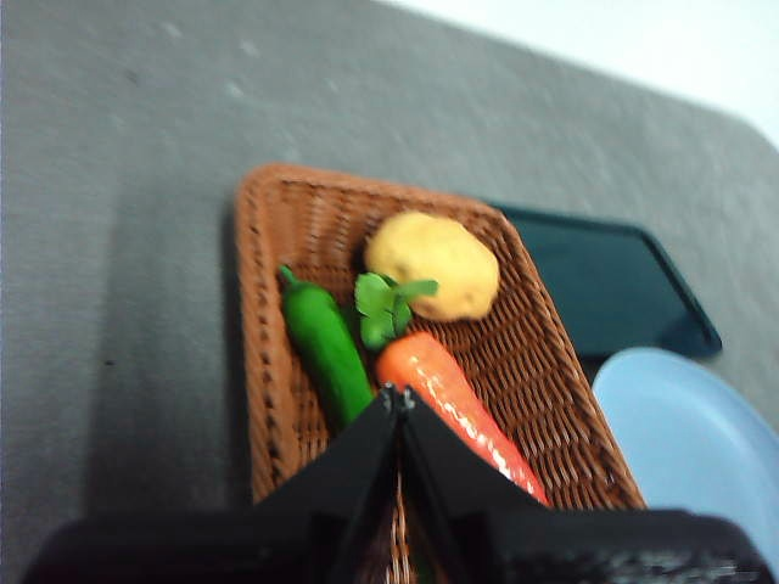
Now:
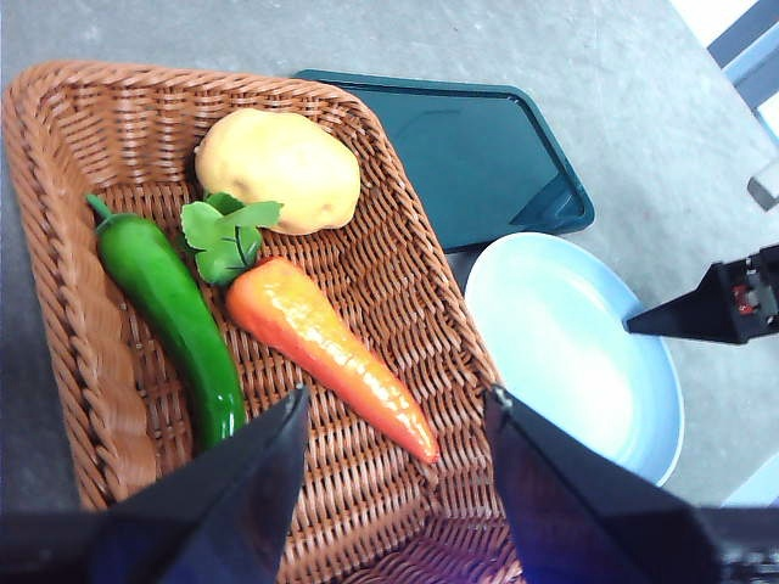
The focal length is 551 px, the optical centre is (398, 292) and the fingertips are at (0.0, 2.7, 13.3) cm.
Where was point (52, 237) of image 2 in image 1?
[261, 287]
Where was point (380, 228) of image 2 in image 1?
[512, 323]
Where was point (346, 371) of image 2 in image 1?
[476, 444]
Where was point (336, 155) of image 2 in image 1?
[481, 254]
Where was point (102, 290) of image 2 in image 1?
[282, 340]
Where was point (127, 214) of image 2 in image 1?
[308, 283]
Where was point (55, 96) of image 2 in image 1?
[272, 188]
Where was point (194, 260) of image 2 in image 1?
[357, 325]
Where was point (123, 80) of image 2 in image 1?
[320, 182]
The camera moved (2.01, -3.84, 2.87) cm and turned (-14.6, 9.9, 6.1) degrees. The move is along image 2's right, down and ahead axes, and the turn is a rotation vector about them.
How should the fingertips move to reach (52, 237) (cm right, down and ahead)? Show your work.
Match in image 1: (261, 287)
Lens distortion: small
With the camera's turn undone = (261, 287) rotated by (14.6, -9.9, -6.1) degrees = (140, 160)
Shift in x = 140 - 52 = 88 px
Pixels from centre = 140 - 398 = -258 px
Depth = (focal length * move right - pixels from centre * move ahead) / shift = (551 * 2.01 - (-258) * 2.87) / 88 = (1107.51 - (-740.46)) / 88 = 1847.97 / 88 = 21.0 cm
Right of the camera = (x - centre x) * depth / focal length = (52 - 398) * 21.0 / 551 = -13.2 cm
Down from the camera = (y - centre y) * depth / focal length = (237 - 292) * 21.0 / 551 = -2.1 cm
Offset = (right, down, depth) - fingertips = (-13.2, -2.1, 21.0) - (0.0, 2.7, 13.3) = (-13.2, -4.8, 7.7) cm
Between the fingers? no
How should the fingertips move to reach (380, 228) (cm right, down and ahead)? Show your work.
Match in image 1: (512, 323)
Lens distortion: small
With the camera's turn undone = (512, 323) rotated by (14.6, -9.9, -6.1) degrees = (411, 175)
Shift in y = 175 - 228 = -53 px
Pixels from centre = 175 - 292 = -117 px
Depth = (focal length * move down - pixels from centre * move ahead) / shift = (551 * (-3.84) - (-117) * 2.87) / (-53) = (-2115.84 - (-335.79)) / (-53) = -1780.05 / (-53) = 33.6 cm
Right of the camera = (x - centre x) * depth / focal length = (380 - 398) * 33.6 / 551 = -1.1 cm
Down from the camera = (y - centre y) * depth / focal length = (228 - 292) * 33.6 / 551 = -3.9 cm
Offset = (right, down, depth) - fingertips = (-1.1, -3.9, 33.6) - (0.0, 2.7, 13.3) = (-1.1, -6.6, 20.3) cm
Between the fingers? no
